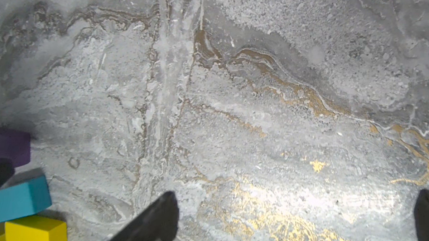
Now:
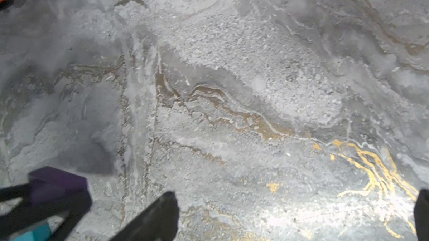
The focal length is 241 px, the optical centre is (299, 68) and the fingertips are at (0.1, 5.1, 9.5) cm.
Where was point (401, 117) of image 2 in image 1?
out of view
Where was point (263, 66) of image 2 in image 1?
[324, 37]
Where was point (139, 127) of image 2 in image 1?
[168, 85]
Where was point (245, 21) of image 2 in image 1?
out of view
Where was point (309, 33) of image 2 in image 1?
[383, 8]
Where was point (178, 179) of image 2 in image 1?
[207, 146]
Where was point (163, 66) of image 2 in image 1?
[205, 22]
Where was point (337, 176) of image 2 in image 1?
[391, 163]
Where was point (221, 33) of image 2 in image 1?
out of view
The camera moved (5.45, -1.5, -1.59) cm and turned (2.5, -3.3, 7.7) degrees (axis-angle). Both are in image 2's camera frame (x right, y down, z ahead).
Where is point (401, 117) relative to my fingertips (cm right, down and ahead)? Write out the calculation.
Same point in image 1: out of view, so can't triangulate
Depth ~ 16.4 cm
Right of the camera ~ 6.9 cm
Down from the camera ~ 3.1 cm
Offset = (right, down, depth) - fingertips = (6.9, 3.1, 16.4) - (0.1, 5.1, 9.5) = (6.8, -2.0, 6.9) cm
Would closing now pinch that exact spot? no
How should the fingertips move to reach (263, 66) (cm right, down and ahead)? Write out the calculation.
Same point in image 1: (324, 37)
Lens distortion: small
Corrected for the turn = (324, 37) rotated by (-2.5, 3.3, -7.7) degrees = (334, 43)
Disparity in x = 334 - 263 = 71 px
Pixels from centre = 334 - 299 = 35 px
Depth = (focal length * move right - pixels from centre * move ahead) / disparity = (241 * 5.45 - 35 * (-1.59)) / 71 = (1313.45 - (-55.65)) / 71 = 1369.1 / 71 = 19.3 cm
Right of the camera = (x - centre x) * depth / focal length = (263 - 299) * 19.3 / 241 = -2.9 cm
Down from the camera = (y - centre y) * depth / focal length = (66 - 68) * 19.3 / 241 = -0.2 cm
Offset = (right, down, depth) - fingertips = (-2.9, -0.2, 19.3) - (0.1, 5.1, 9.5) = (-3.0, -5.3, 9.8) cm
Would closing now pinch that exact spot? no
